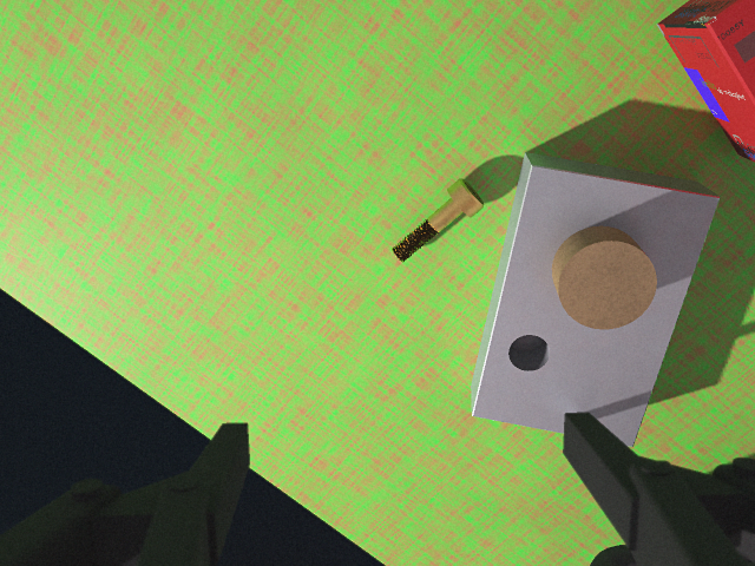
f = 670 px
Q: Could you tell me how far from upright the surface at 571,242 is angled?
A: 1 degree
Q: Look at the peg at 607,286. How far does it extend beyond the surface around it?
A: 19 millimetres
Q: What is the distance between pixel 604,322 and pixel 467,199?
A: 69 millimetres
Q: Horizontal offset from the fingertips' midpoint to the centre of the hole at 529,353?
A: 60 millimetres
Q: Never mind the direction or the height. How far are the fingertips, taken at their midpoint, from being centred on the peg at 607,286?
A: 63 millimetres
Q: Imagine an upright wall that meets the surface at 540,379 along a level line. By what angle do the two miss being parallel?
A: 90 degrees
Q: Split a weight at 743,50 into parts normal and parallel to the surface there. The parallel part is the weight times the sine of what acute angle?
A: 0 degrees
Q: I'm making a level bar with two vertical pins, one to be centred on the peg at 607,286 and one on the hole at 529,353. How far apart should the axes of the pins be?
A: 43 millimetres
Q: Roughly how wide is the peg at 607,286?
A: 34 millimetres
